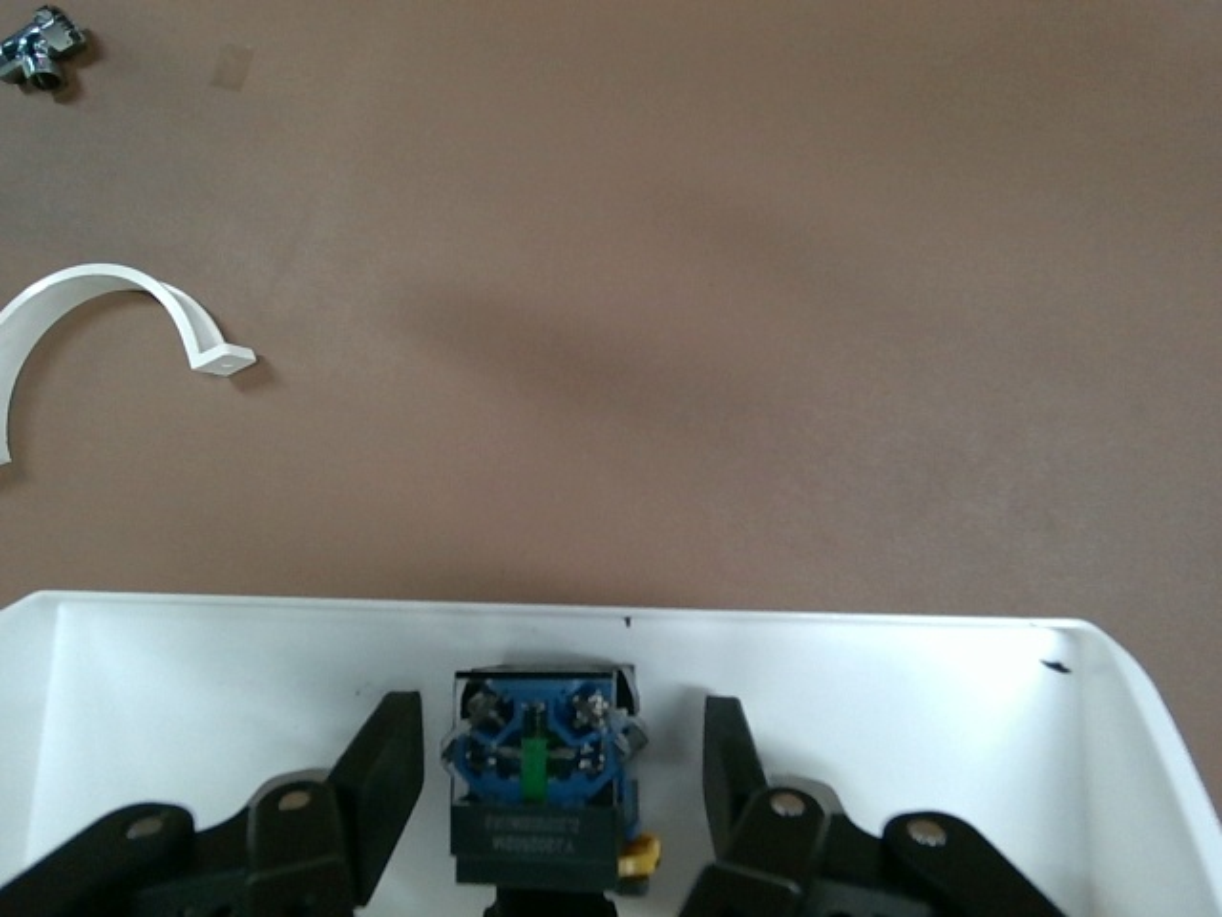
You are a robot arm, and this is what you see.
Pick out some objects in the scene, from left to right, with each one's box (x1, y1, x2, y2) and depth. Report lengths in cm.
- white curved plastic part: [0, 264, 258, 464], 44.7 cm
- white plastic bin: [0, 592, 1222, 917], 15.5 cm

